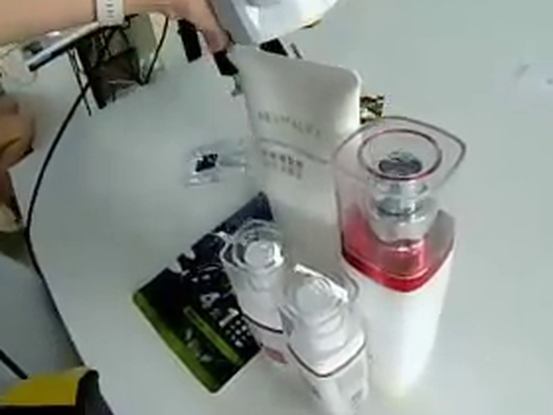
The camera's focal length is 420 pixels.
the white tube located at [305, 139] or the surface at [380, 188] nearer camera - The surface at [380, 188].
line length the surface at [22, 358] to the white tube located at [305, 139] - 0.268 m.
the surface at [394, 42] depth (from camera) - 0.577 m.
